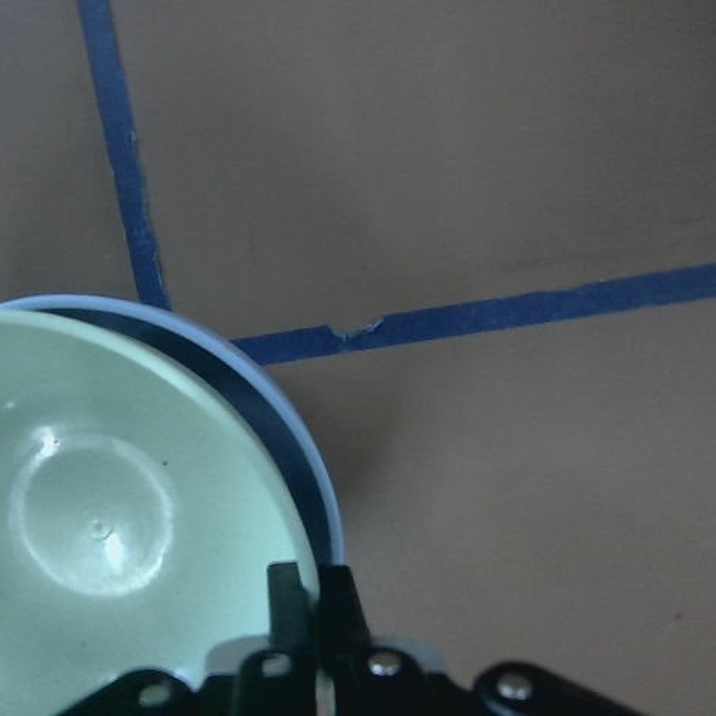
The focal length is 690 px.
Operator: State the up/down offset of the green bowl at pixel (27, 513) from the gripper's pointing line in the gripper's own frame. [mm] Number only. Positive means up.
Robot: 7
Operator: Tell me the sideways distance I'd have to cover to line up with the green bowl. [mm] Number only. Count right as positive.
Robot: -80
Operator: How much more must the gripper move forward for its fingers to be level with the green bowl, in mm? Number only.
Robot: 45
